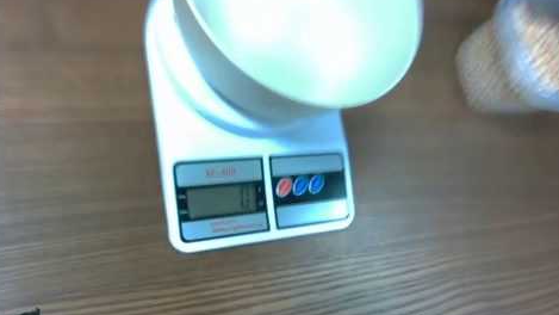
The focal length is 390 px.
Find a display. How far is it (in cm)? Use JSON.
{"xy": [227, 199], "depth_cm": 27.4}
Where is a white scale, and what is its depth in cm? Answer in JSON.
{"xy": [259, 181], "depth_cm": 28.4}
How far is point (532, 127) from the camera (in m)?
0.439
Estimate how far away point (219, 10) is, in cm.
27.3
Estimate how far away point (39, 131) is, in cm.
25.7
